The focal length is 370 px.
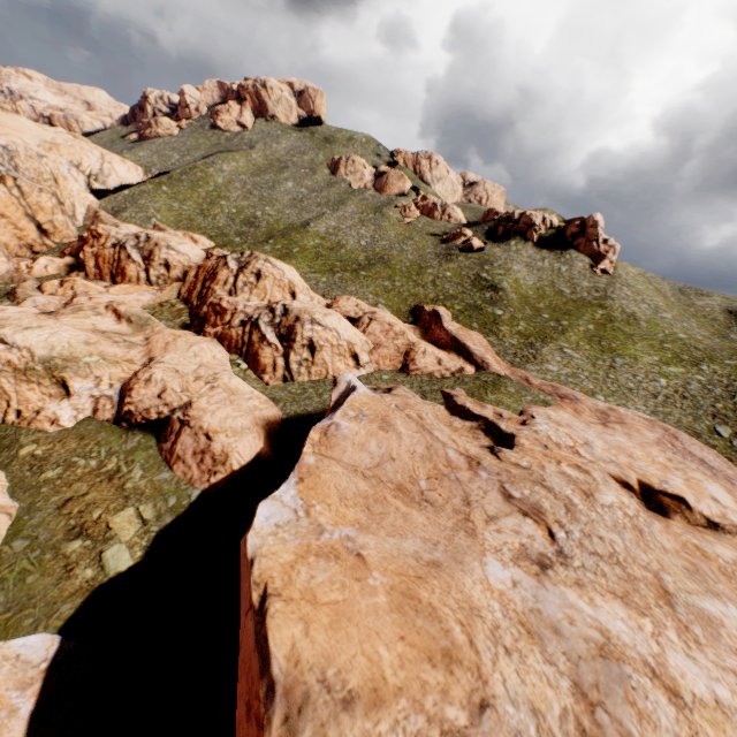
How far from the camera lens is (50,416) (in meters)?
29.5

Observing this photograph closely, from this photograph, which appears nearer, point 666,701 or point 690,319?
point 666,701

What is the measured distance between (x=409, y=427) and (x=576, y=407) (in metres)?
20.5

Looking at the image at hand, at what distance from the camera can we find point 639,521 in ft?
66.2

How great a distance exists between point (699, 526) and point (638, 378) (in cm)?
2200

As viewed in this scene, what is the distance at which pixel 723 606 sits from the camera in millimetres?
17156

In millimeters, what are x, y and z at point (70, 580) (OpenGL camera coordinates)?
(-16219, -11576, -20078)

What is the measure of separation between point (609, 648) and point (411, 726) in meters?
8.47

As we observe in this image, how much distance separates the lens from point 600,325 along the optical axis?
50.5 metres

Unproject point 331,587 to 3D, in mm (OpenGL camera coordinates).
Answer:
(-1306, -7655, -12859)

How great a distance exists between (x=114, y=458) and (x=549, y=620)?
95.7 ft

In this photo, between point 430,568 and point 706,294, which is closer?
point 430,568

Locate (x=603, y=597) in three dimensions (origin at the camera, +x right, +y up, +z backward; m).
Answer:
(9.82, -9.53, -15.36)

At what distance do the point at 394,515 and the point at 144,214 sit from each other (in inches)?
3083

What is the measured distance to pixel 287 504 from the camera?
54.8 feet

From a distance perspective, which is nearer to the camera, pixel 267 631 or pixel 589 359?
pixel 267 631

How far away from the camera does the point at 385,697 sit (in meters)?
9.78

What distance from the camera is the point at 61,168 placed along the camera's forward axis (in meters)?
66.3

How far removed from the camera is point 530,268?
213 ft

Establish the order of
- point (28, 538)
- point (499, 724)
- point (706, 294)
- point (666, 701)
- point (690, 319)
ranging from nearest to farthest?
point (499, 724)
point (666, 701)
point (28, 538)
point (690, 319)
point (706, 294)

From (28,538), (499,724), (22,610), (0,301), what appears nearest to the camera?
(499,724)

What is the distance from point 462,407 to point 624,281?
51.4 m

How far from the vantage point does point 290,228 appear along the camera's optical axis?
74.9 m
